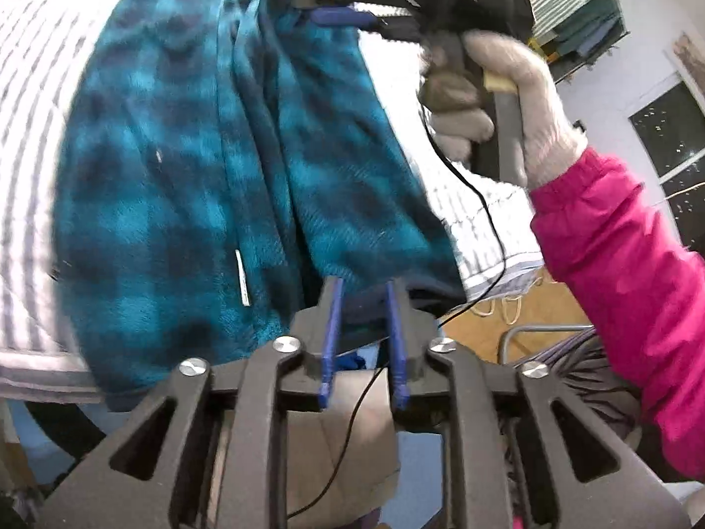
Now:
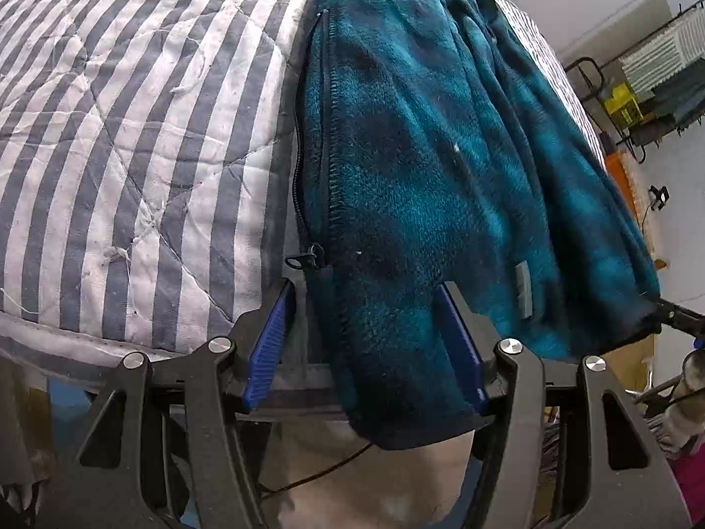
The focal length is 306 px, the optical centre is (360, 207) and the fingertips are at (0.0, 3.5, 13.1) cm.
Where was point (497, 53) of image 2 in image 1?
[272, 36]
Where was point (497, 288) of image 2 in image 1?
[211, 277]
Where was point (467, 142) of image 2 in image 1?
[196, 142]
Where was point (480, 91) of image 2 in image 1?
[226, 84]
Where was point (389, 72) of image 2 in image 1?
[118, 106]
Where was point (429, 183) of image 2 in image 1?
[135, 195]
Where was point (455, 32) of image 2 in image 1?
[221, 30]
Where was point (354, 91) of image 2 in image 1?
[83, 137]
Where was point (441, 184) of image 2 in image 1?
[146, 193]
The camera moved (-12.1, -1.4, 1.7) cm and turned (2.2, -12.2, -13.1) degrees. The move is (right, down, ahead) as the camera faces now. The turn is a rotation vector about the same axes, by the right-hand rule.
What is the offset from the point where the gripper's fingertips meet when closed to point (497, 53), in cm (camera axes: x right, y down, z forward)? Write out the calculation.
Match in image 1: (272, 36)
Lens distortion: too large to triangulate
Estimated depth ≈ 24.2 cm
Right of the camera ≈ 13.0 cm
Down from the camera ≈ -14.6 cm
From the fingertips = (right, down, depth) − fingertips = (13.0, -14.6, 24.2) − (0.0, 3.5, 13.1) = (13.0, -18.1, 11.1) cm
Between the fingers? no
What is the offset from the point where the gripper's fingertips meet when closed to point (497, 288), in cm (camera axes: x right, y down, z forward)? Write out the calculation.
Match in image 1: (211, 277)
Lens distortion: too large to triangulate
Estimated depth ≈ 13.8 cm
Right of the camera ≈ 6.8 cm
Down from the camera ≈ 4.0 cm
From the fingertips = (right, down, depth) − fingertips = (6.8, 4.0, 13.8) − (0.0, 3.5, 13.1) = (6.8, 0.5, 0.7) cm
Between the fingers? no
